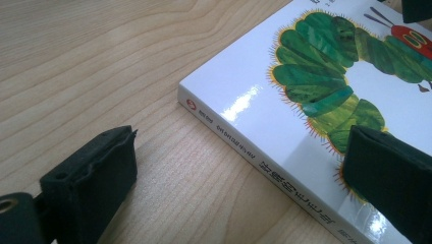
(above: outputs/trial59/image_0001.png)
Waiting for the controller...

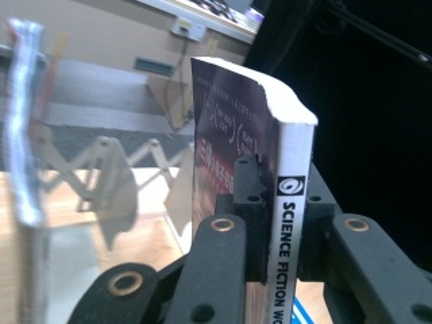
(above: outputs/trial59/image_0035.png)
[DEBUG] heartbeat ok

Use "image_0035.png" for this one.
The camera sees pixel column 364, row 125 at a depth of 131 cm.
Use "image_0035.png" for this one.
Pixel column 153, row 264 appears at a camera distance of 44 cm.
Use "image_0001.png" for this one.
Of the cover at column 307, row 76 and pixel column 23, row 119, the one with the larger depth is the cover at column 307, row 76.
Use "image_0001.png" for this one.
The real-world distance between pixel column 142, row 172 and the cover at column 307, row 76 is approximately 10 cm.
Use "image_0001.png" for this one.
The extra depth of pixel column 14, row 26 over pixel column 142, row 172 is 3 cm.
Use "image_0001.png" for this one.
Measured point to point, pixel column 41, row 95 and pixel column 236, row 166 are 10 cm apart.
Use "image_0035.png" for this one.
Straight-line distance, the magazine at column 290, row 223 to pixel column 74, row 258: 40 cm.
